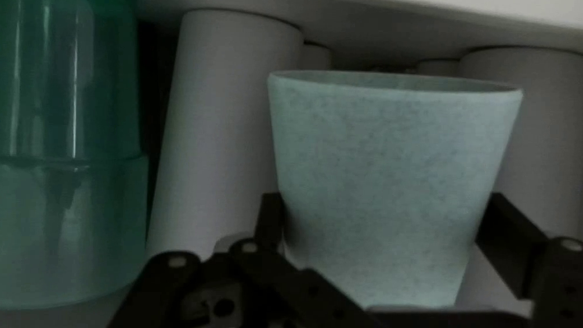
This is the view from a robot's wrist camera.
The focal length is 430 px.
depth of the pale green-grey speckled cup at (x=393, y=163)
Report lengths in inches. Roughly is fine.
5 in
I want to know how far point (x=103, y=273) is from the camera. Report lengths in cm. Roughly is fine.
21 cm
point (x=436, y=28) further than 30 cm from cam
no
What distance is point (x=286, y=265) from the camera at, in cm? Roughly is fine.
11 cm
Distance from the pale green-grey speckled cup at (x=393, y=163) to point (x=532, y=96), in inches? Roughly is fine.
5 in
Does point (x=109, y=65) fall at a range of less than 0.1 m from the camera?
no
